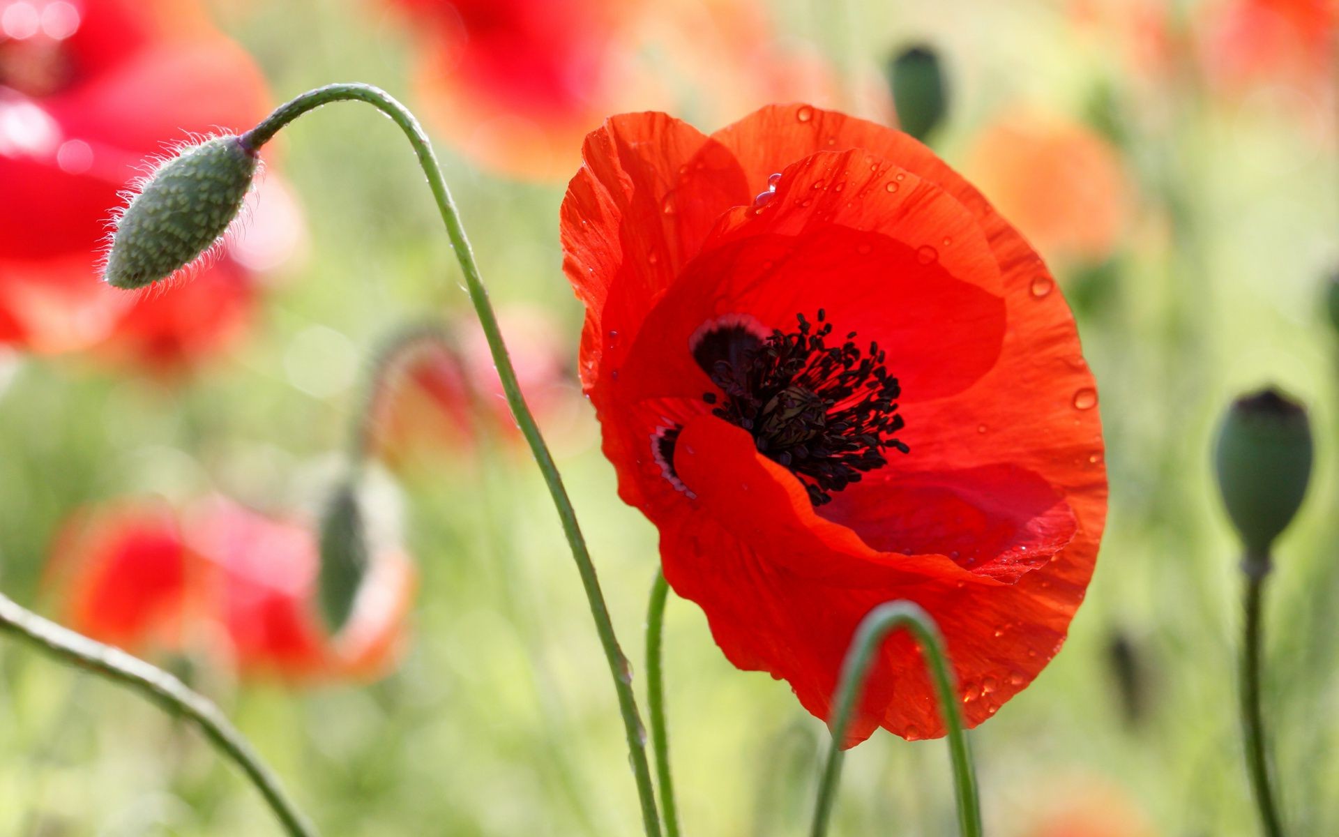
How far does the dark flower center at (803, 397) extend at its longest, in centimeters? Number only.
2.7
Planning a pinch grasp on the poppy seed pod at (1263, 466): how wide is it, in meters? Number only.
0.010
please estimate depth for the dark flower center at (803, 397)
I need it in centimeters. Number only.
24.1
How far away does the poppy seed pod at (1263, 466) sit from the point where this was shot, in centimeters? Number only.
22.8
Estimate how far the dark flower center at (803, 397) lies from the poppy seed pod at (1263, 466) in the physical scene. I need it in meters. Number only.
0.051
